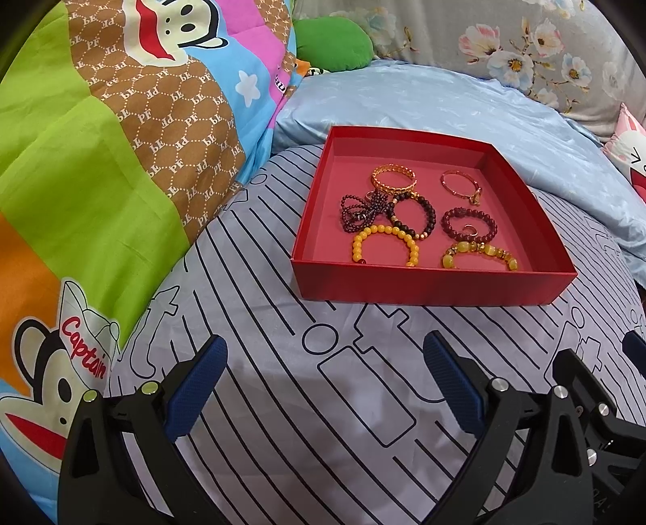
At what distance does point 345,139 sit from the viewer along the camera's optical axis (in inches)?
12.41

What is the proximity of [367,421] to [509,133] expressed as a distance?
541mm

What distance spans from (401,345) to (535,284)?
0.122 metres

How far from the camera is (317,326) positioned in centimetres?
18.2

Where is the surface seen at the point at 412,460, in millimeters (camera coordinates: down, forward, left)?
(127, 114, -57)

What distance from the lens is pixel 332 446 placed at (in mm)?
126

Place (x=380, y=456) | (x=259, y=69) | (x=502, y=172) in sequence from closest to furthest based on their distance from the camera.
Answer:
(x=380, y=456), (x=502, y=172), (x=259, y=69)

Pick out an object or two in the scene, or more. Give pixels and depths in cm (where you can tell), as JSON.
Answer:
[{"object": "amber bracelet", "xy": [480, 254]}, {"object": "light blue pillow", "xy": [444, 101], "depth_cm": 43.9}, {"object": "dark bead necklace", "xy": [359, 210]}, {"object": "yellow bead bracelet", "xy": [385, 244]}, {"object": "thin rose-gold bangle", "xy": [460, 186]}, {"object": "green cushion", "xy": [331, 44]}]

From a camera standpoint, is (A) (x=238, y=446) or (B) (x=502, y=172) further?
(B) (x=502, y=172)

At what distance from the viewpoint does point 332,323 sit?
7.21 inches

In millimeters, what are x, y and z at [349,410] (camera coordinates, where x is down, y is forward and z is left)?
(97, 141, -18)

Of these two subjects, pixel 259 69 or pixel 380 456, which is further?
pixel 259 69

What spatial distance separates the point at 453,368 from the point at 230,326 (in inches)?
6.44

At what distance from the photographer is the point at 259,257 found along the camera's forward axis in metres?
0.228

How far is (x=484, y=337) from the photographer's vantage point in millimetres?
159

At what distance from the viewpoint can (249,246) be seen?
0.237 metres

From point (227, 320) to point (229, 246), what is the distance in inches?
3.29

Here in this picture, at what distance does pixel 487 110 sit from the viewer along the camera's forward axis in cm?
42.9
